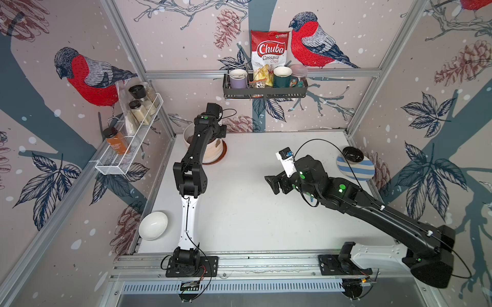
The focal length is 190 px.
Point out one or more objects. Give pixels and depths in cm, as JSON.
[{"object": "small black bowl", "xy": [353, 154], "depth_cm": 106.9}, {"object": "green mug", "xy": [282, 75], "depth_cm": 81.1}, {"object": "pink lidded glass jar", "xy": [299, 71], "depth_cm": 86.1}, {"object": "small snack packet", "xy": [260, 84], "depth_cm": 86.0}, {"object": "purple mug", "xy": [238, 78], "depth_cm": 81.4}]
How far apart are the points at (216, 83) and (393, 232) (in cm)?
96.9
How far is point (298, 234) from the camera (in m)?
0.83
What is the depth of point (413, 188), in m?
0.80
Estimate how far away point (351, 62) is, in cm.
94.3
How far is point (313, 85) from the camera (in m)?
1.06
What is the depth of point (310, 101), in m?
1.14
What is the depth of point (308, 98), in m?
1.12
